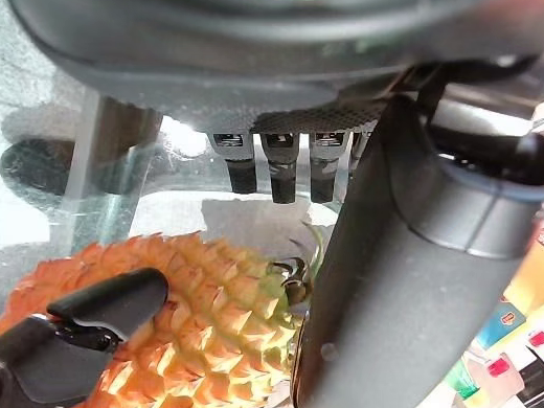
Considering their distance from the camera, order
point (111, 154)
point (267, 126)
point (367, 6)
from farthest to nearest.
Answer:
point (111, 154), point (267, 126), point (367, 6)

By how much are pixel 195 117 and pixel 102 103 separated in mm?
171

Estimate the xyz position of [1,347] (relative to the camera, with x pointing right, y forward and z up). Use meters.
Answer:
(-0.088, 0.108, -0.047)

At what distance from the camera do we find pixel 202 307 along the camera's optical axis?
0.145 metres

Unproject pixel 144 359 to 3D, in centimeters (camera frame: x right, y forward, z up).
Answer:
(-5.2, 13.1, -6.4)

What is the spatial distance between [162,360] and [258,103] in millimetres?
113

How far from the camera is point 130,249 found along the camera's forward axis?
0.549ft

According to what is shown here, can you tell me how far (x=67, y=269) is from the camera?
0.157 meters

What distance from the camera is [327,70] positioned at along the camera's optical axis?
5.2cm

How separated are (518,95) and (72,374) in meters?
0.149

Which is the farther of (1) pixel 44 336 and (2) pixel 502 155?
(1) pixel 44 336

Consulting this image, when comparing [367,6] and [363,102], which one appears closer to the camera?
[367,6]

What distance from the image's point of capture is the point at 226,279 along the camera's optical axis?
15.6 centimetres

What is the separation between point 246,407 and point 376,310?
10.5 centimetres

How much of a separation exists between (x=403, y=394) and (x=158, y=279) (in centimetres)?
10.9

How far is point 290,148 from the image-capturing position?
0.444ft

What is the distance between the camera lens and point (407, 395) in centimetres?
7.1

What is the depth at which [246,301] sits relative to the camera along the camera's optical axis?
14.9cm

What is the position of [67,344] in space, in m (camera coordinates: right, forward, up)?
(-0.070, 0.113, -0.049)

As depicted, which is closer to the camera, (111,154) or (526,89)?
(526,89)

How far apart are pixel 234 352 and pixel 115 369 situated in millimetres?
47

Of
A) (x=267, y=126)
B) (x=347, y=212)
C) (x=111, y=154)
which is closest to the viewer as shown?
(x=347, y=212)

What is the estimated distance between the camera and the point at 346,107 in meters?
0.068
